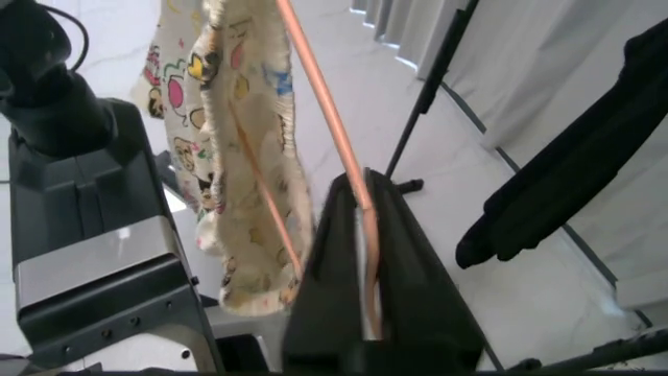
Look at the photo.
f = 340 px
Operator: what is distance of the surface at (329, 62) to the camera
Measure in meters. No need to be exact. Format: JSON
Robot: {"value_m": 1.8}
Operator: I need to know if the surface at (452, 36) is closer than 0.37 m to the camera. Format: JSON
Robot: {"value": false}
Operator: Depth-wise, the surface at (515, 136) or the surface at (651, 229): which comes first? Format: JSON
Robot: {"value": "surface at (651, 229)"}
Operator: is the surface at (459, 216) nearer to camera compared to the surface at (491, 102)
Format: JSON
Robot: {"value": true}
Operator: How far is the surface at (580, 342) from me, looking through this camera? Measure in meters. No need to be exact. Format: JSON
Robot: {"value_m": 1.1}
